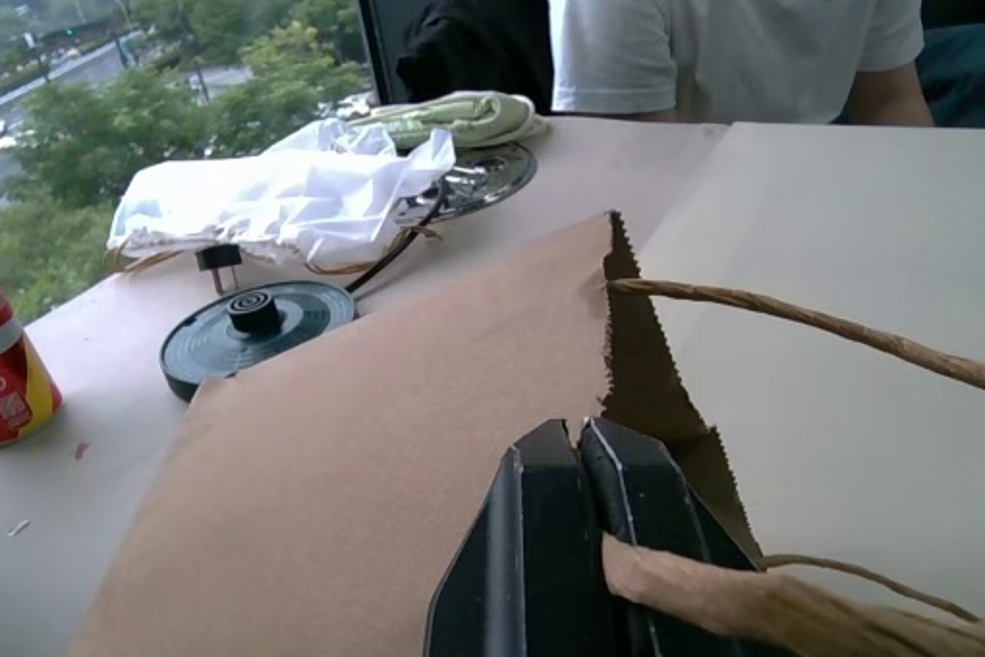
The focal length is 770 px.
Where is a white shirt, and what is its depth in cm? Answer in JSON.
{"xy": [729, 28], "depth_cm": 83.8}
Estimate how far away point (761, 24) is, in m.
0.841
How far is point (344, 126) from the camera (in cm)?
63.7
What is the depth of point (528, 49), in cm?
91.7
